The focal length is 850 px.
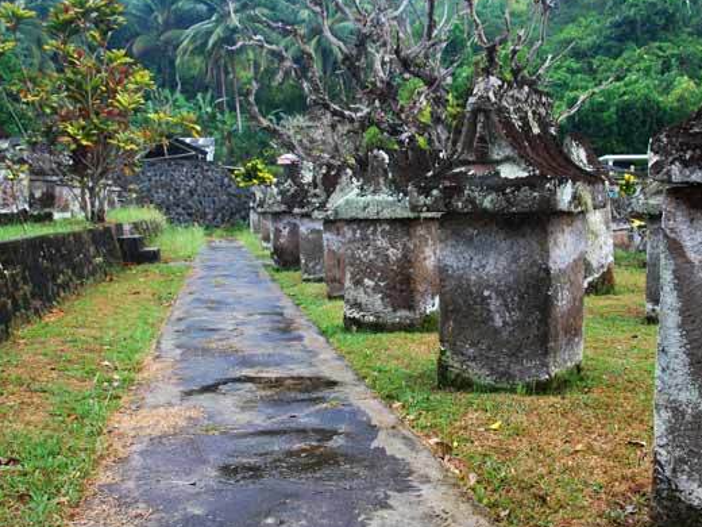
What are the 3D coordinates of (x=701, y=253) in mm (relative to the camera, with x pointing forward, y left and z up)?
(2976, -1257, 35)

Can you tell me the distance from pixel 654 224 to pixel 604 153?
20.0 meters

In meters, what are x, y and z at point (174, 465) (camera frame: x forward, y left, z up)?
(4.25, 0.85, -0.98)

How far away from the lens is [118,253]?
16.8m

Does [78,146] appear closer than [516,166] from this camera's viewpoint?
No

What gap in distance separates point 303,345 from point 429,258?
5.69 ft

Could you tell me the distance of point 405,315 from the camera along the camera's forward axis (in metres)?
8.61

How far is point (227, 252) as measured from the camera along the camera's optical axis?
2422cm

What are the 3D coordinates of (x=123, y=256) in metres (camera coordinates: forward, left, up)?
(17.36, 4.53, 0.16)

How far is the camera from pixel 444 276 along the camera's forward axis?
5.83 m

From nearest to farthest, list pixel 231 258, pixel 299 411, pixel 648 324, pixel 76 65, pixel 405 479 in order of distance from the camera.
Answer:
1. pixel 405 479
2. pixel 299 411
3. pixel 648 324
4. pixel 76 65
5. pixel 231 258

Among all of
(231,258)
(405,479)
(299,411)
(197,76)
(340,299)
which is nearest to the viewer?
(405,479)

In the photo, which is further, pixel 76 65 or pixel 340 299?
pixel 76 65

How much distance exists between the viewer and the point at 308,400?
560 cm

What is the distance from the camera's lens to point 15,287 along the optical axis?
28.2 feet

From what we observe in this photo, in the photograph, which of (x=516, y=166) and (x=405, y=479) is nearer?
(x=405, y=479)

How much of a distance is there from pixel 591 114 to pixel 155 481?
26.6 metres

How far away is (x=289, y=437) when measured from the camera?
4728 mm

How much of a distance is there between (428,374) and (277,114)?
142 ft

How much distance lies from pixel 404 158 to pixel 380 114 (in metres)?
4.15

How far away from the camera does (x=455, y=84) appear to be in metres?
27.5

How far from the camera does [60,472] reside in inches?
163

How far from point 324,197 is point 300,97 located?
35277mm
